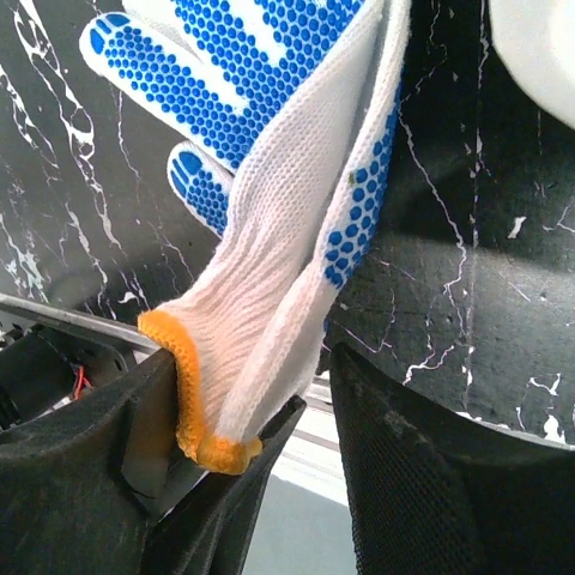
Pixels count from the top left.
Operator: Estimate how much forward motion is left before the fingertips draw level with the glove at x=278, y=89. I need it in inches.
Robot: 2.9 inches
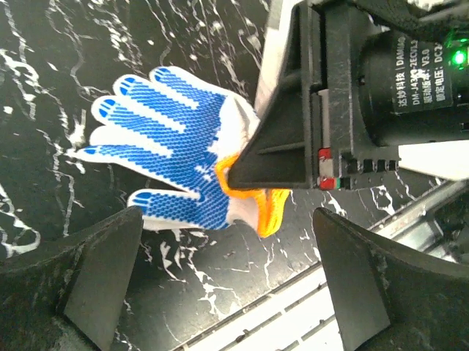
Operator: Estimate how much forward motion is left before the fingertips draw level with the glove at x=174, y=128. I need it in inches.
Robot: 5.1 inches
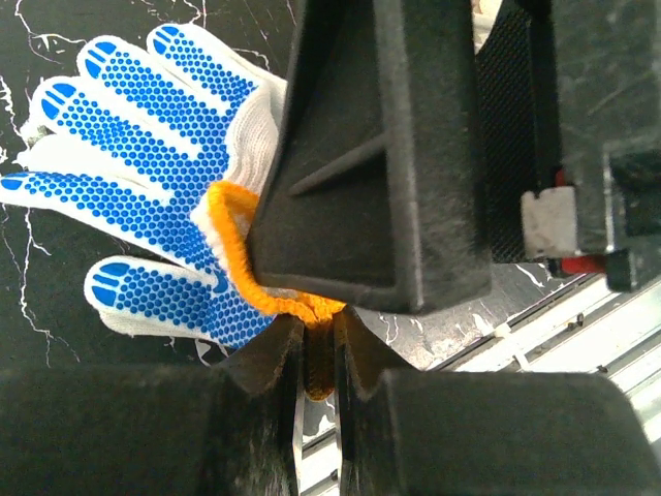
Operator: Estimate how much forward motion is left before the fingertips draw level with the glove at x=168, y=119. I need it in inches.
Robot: 3.9 inches
